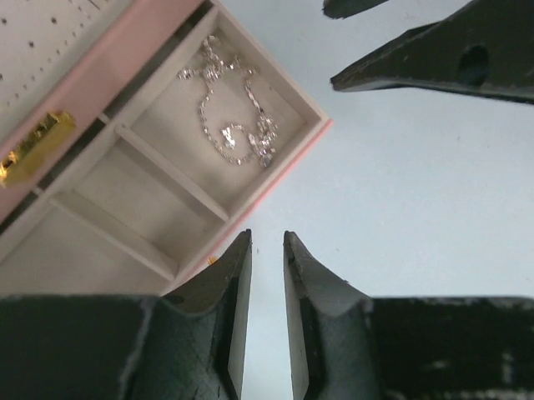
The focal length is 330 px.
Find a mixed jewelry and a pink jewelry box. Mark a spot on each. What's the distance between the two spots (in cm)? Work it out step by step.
Mixed jewelry: pixel (260, 137), depth: about 20.4 cm
Pink jewelry box: pixel (132, 217), depth: about 19.6 cm
Difference in the image plane: about 9.2 cm
Depth difference = 20.4 - 19.6 = 0.8 cm
Total distance = sqrt(difference in the image plane^2 + depth difference^2) = sqrt(9.2^2 + 0.8^2) = 9.2 cm
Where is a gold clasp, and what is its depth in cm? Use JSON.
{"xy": [22, 162], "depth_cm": 12.5}
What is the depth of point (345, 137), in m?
0.220
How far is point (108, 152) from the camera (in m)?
0.190
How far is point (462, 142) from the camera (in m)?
0.233
